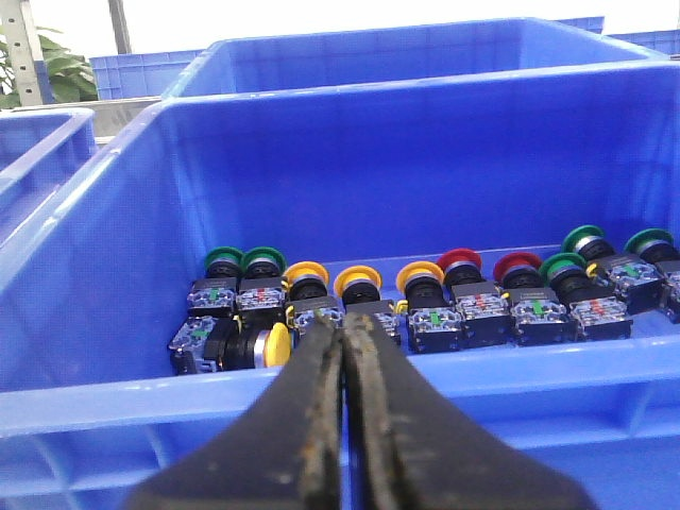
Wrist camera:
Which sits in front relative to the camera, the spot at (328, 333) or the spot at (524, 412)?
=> Should be the spot at (328, 333).
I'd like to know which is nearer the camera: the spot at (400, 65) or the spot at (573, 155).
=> The spot at (573, 155), it seems.
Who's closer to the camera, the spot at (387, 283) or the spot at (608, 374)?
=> The spot at (608, 374) is closer to the camera.
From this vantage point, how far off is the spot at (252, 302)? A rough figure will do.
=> The spot at (252, 302) sits about 39 centimetres away.
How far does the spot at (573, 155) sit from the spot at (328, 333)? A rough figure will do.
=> roughly 40 centimetres
